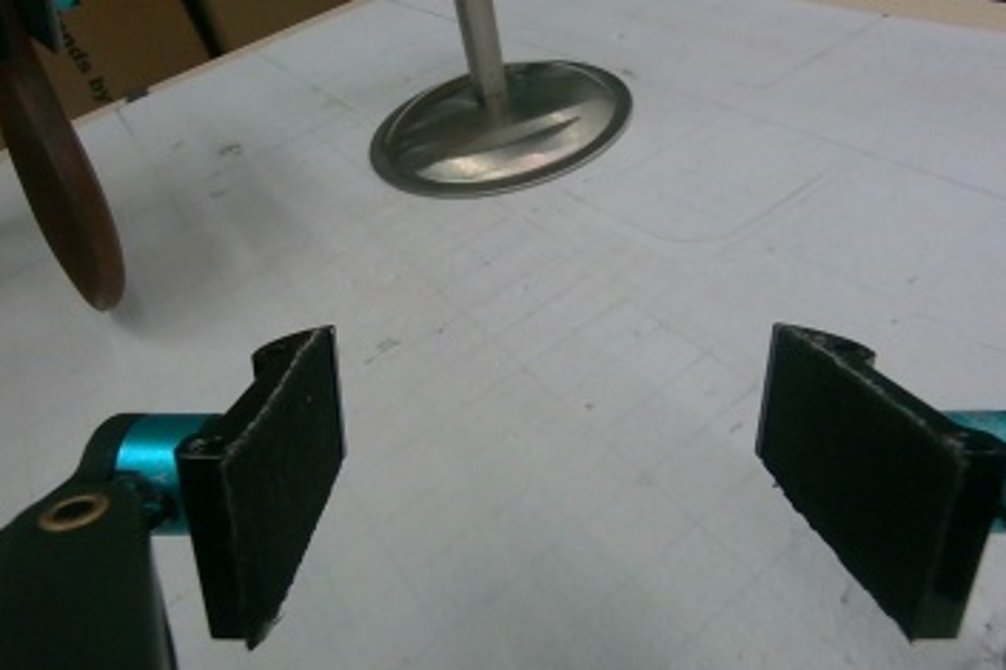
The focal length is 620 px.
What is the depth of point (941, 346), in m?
0.188
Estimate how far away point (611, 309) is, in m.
0.228
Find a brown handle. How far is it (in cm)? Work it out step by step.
Position in the image: (58, 178)
Opposite edges: (6, 59), (112, 305)
Size in pixels = sqrt((112 - 6)^2 + (305 - 59)^2) = 268 px
True size ≈ 9.5 cm
Depth = focal length * true size / size in pixels = 620 * 9.5 / 268 = 22.0 cm
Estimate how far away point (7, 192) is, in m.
0.426
